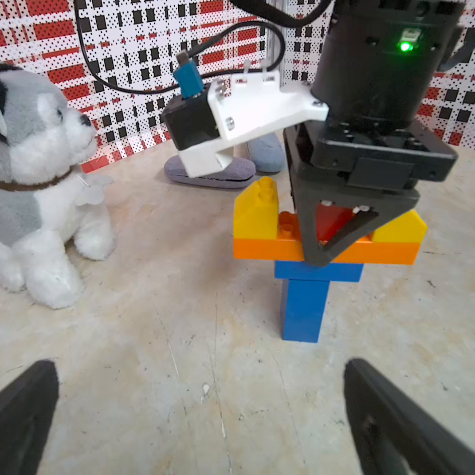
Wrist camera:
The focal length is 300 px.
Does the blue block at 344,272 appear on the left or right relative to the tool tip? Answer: Should be right.
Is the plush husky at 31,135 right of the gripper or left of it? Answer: Pretty sure it's left.
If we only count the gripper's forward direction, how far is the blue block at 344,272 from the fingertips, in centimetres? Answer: Around 11.8 cm forward.
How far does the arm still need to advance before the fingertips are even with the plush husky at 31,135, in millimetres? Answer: Around 212 mm to go.
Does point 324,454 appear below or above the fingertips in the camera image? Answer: In the camera image, point 324,454 is below the fingertips.
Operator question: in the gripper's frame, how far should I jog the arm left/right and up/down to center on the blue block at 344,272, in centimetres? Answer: It's 11.2 cm right and 5.7 cm down.
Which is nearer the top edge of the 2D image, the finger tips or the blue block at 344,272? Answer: The blue block at 344,272 is nearer the top of the 2D image than the finger tips.
